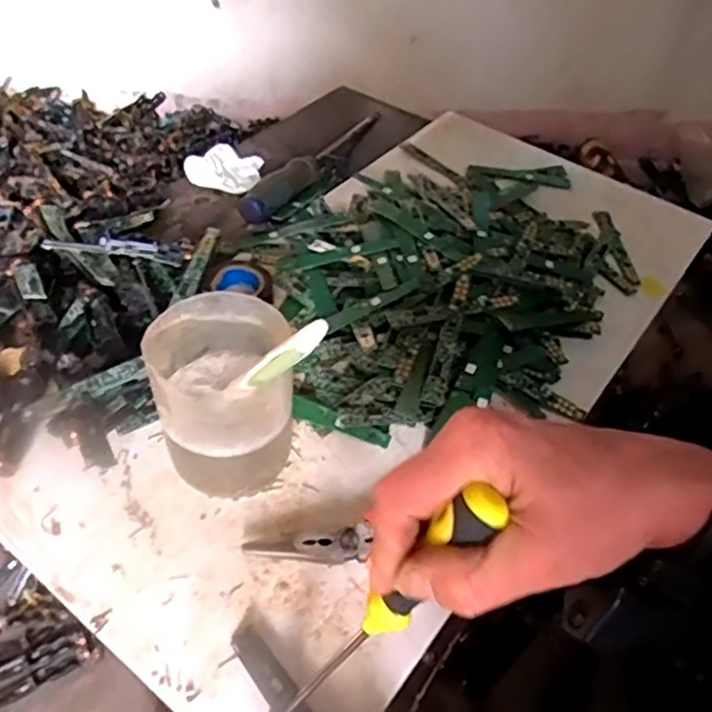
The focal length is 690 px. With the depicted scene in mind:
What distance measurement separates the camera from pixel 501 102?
1349 millimetres

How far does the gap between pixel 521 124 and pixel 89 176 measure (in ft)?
2.632

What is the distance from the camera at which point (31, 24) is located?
1.205m

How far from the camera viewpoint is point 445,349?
0.468m

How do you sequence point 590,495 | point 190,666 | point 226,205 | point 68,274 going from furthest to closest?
1. point 226,205
2. point 68,274
3. point 190,666
4. point 590,495

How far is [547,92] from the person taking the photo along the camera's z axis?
1.316 metres

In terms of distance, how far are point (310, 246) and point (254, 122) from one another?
0.859 meters

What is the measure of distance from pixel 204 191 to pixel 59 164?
0.737 m

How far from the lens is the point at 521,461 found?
25.5 centimetres

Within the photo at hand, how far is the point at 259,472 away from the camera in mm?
397

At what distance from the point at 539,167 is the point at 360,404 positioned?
35.2 centimetres

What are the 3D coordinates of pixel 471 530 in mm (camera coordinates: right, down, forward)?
(43, 65, 254)

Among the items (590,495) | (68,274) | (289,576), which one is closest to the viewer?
(590,495)

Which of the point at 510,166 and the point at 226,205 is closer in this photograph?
the point at 226,205

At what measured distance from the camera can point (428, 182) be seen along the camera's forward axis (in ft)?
2.059

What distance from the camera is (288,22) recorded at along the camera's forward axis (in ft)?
3.964

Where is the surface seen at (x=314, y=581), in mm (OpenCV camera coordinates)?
(-23, 123, 375)

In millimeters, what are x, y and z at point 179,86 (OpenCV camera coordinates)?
(-334, -509, 1297)

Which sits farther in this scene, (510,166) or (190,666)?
(510,166)

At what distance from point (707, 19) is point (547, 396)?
0.955 meters

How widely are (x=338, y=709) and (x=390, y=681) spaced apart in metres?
0.029

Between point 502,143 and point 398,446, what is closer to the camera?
point 398,446

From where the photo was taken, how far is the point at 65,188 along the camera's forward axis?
1.187 metres
